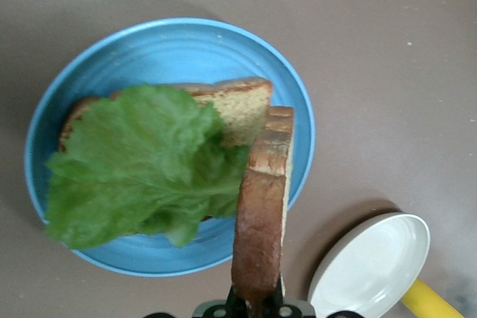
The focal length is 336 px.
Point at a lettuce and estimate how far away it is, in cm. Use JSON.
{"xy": [142, 166], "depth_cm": 19.2}
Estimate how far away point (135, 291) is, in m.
0.29
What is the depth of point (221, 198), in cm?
22.9
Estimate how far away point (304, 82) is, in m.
0.28
